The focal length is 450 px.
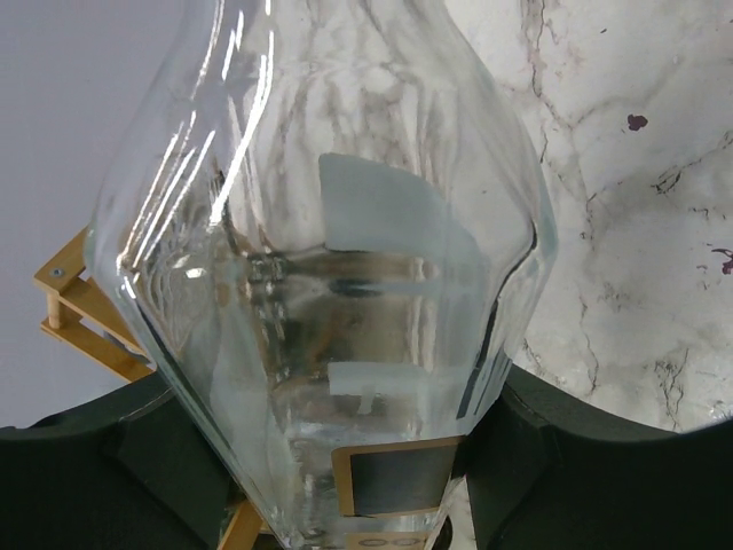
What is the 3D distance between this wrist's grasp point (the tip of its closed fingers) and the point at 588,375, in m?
0.17

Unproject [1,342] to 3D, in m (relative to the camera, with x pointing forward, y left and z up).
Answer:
(0.547, 0.455, -0.076)

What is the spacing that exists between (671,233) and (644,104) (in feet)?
0.21

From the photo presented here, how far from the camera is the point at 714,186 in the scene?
0.641 feet

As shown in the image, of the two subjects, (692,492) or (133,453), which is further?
(133,453)

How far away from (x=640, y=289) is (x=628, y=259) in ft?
0.05

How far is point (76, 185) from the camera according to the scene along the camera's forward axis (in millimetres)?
572

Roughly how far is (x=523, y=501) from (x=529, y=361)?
21.7 centimetres

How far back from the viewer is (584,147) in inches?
9.41

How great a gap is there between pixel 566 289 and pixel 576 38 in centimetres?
13.5

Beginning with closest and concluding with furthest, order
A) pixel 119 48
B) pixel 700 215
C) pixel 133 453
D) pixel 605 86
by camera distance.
pixel 133 453 → pixel 700 215 → pixel 605 86 → pixel 119 48

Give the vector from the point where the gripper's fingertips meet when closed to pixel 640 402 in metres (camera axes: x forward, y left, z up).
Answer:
(0.079, -0.146, -0.044)

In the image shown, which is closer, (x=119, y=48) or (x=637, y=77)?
(x=637, y=77)

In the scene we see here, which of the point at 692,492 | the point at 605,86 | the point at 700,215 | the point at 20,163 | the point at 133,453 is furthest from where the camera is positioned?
the point at 20,163

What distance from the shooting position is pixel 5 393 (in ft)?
1.82

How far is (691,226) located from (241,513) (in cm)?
32.7

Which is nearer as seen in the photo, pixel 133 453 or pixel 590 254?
pixel 133 453

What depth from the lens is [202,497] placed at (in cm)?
10.3

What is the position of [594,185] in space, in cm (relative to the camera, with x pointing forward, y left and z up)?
(23.6, -11.9, 5.1)

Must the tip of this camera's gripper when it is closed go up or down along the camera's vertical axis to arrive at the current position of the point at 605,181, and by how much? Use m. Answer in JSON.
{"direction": "up", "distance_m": 0.070}

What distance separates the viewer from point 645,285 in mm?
222

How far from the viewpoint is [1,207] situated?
532 millimetres

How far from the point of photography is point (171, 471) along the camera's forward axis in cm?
8.7

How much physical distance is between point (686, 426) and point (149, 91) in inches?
26.98

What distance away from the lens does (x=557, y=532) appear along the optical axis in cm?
6.7

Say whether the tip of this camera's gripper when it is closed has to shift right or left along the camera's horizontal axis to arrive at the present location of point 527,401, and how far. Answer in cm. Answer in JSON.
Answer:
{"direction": "right", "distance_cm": 3.7}

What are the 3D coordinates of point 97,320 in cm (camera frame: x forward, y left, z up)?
(33.0, 20.2, -2.9)
